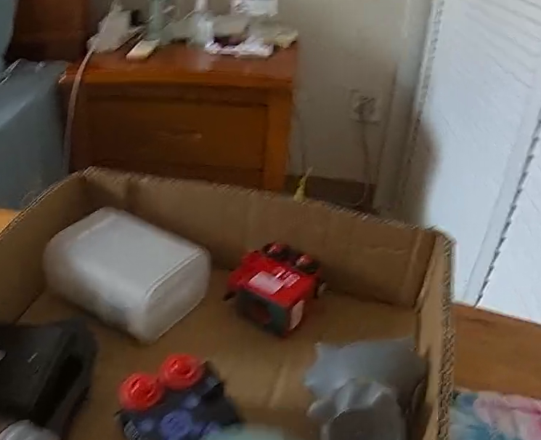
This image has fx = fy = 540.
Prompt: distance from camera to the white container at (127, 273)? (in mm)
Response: The camera is 297 millimeters from the white container at (127, 273).

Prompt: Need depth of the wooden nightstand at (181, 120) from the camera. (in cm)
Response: About 109.6 centimeters from the camera.

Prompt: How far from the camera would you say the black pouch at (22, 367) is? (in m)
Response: 0.243 meters or so.

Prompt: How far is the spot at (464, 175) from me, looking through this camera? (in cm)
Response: It's roughly 97.0 centimeters from the lens.

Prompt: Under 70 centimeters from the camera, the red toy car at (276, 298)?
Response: yes

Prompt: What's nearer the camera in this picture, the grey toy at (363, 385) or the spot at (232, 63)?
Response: The grey toy at (363, 385), it seems.

